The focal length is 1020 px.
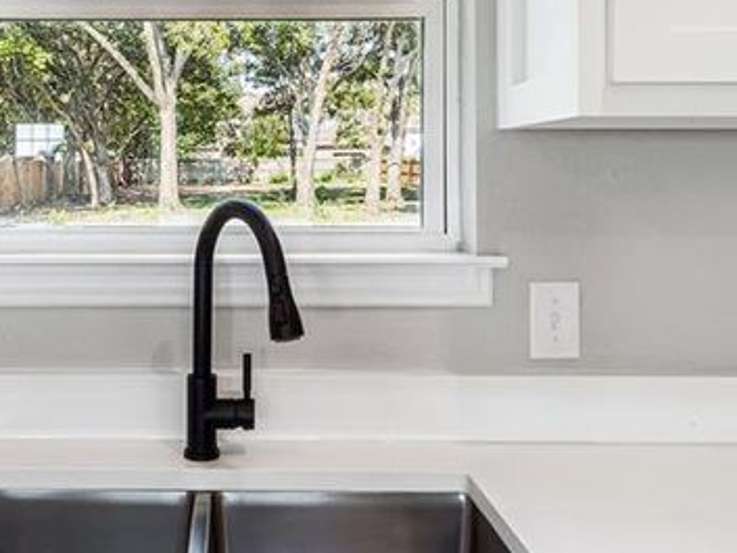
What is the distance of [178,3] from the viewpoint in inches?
64.2

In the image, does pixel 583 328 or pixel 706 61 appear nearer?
pixel 706 61

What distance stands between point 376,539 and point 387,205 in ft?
1.79

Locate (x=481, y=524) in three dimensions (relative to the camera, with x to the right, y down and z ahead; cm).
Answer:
(14, 32, 143)

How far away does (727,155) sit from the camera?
1.67 metres

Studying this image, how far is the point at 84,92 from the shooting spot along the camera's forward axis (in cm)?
165

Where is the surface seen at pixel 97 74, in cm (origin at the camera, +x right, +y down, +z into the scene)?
(-46, -34, 165)

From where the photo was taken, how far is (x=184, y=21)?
1651mm

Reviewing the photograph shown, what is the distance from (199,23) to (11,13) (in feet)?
1.04

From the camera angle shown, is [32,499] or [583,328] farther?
[583,328]

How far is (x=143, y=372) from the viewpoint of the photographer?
5.17 feet

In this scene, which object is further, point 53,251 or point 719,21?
point 53,251

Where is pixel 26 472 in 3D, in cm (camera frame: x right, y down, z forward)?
(-48, 28, 142)

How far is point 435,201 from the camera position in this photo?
5.70 ft

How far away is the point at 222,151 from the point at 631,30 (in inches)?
27.9

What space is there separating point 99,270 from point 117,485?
33 centimetres

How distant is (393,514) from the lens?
1485 millimetres

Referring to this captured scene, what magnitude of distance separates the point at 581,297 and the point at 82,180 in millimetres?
828

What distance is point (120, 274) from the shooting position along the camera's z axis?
5.15ft

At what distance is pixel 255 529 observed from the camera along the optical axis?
1.46 metres

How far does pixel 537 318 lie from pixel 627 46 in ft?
1.70
